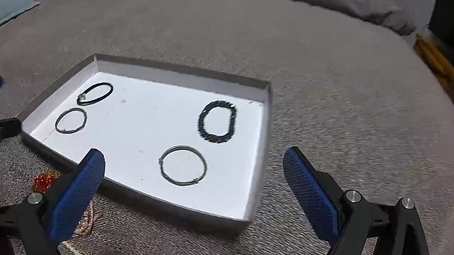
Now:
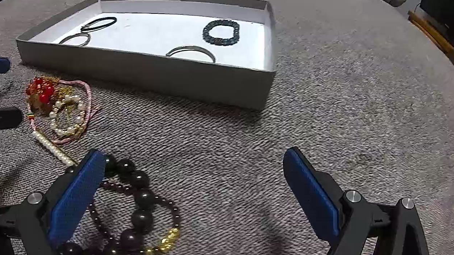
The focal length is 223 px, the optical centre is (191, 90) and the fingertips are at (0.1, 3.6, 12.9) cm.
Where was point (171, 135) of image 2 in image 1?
[162, 246]
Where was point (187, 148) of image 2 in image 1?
out of view
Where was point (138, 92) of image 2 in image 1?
[133, 205]
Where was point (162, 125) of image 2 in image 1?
[155, 237]
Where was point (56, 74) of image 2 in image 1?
[57, 167]
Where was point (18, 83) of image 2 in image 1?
[23, 168]
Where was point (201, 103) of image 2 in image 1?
[188, 221]
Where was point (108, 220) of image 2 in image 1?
out of view
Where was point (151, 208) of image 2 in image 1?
out of view
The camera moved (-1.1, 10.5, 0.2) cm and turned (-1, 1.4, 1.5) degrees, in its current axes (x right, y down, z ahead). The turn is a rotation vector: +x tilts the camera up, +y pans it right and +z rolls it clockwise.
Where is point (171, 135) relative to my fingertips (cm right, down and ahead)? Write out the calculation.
Same point in image 1: (162, 246)
Lens distortion: too large to triangulate
Depth by eye: about 16.5 cm
Right of the camera = (x - centre x) * depth / focal length = (171 - 191) * 16.5 / 223 = -1.5 cm
Down from the camera = (y - centre y) * depth / focal length = (135 - 90) * 16.5 / 223 = 3.3 cm
From the fingertips = (right, down, depth) - fingertips = (-1.5, 3.3, 16.5) - (0.1, 3.6, 12.9) = (-1.6, -0.3, 3.6) cm
Would the fingertips close on that exact spot? no
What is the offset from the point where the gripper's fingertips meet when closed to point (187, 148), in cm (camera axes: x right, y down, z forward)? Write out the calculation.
Same point in image 1: out of view, so can't triangulate
Depth by eye: about 15.9 cm
Right of the camera: about -0.3 cm
Down from the camera: about 4.3 cm
From the fingertips = (right, down, depth) - fingertips = (-0.3, 4.3, 15.9) - (0.1, 3.6, 12.9) = (-0.4, 0.7, 3.0) cm
Would the fingertips close on that exact spot? no
